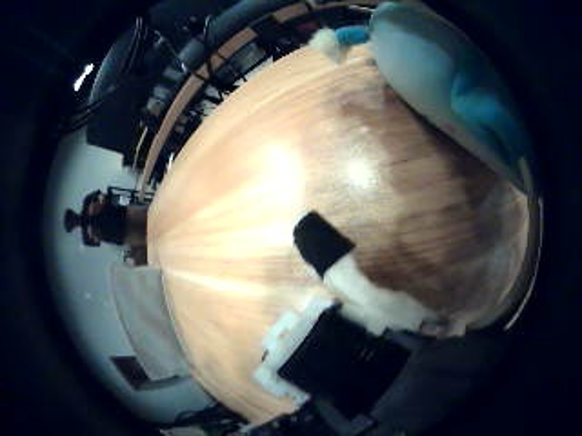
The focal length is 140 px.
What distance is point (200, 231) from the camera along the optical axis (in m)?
0.148

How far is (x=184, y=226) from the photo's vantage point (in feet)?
0.590

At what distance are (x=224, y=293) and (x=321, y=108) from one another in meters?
0.182

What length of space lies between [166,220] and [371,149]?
38.4 centimetres

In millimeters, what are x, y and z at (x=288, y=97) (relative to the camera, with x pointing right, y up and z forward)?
(0, 106, 100)

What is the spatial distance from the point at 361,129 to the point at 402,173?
0.118ft

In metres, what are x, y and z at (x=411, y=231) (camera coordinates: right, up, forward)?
(0.061, -0.008, 0.053)

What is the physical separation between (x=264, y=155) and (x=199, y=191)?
0.115 meters

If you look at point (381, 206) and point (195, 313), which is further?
point (195, 313)

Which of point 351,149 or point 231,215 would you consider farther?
point 231,215

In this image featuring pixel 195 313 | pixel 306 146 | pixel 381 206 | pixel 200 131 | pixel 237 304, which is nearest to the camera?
pixel 381 206

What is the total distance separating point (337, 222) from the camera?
0.238 ft

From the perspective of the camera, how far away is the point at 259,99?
0.121m

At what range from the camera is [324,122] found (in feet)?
0.266

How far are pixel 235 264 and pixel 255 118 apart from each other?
14.0 cm

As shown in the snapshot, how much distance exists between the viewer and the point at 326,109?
0.081 metres

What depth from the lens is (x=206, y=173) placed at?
15.5 cm

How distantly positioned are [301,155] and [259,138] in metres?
0.049

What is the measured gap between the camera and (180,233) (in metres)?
0.187

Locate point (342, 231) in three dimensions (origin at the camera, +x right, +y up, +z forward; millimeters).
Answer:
(29, -9, 71)

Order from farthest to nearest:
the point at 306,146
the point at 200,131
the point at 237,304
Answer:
the point at 200,131, the point at 237,304, the point at 306,146

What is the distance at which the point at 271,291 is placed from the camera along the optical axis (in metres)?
0.090
